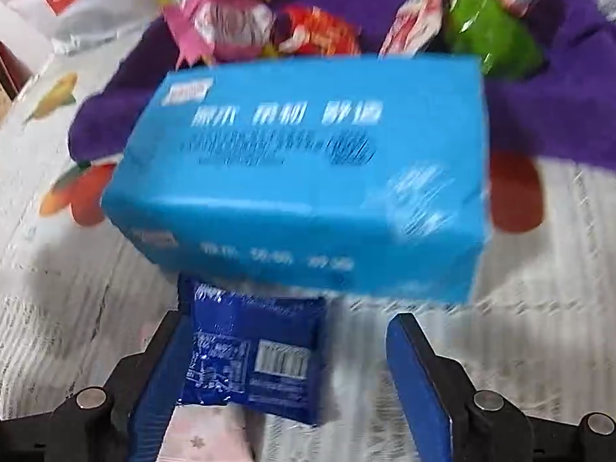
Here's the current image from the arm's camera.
**Question:** need width of the blue tissue pack located at (x=338, y=174)
Give it in centimeters. No need to be exact.
**Answer:** 10

**Question:** Depth comparison between the green packet located at (x=477, y=25) and the blue tissue pack located at (x=338, y=174): which is farther?
**Answer:** green packet

**Question:** Say the depth of the blue packet located at (x=257, y=355). Give it in centimeters. No need to be exact.
**Answer:** 14

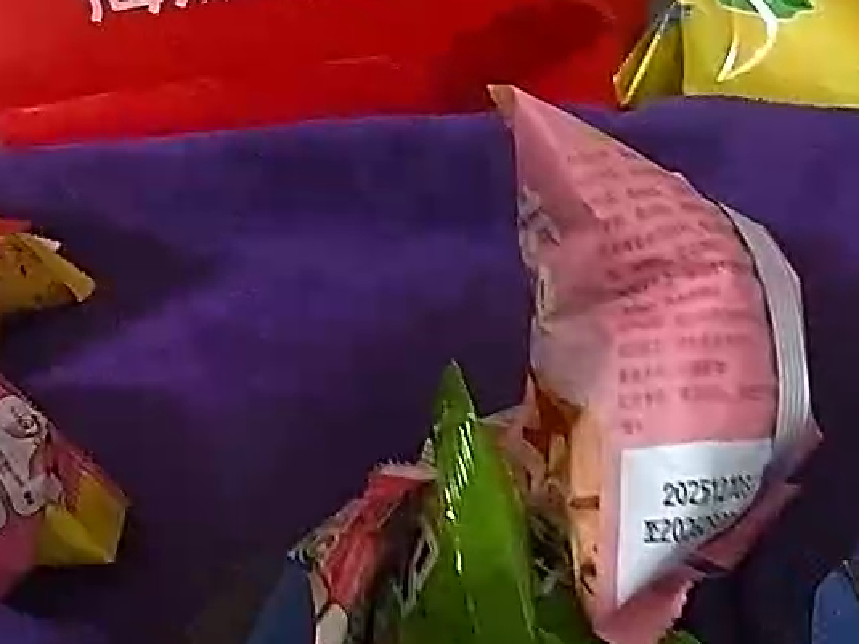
**Question:** need width of the pale pink packet located at (x=665, y=431)
Give it in centimeters. No need to be exact.
**Answer:** 5

**Question:** Say the depth of the pale pink packet located at (x=665, y=431). Give it in centimeters. No need to be exact.
**Answer:** 16

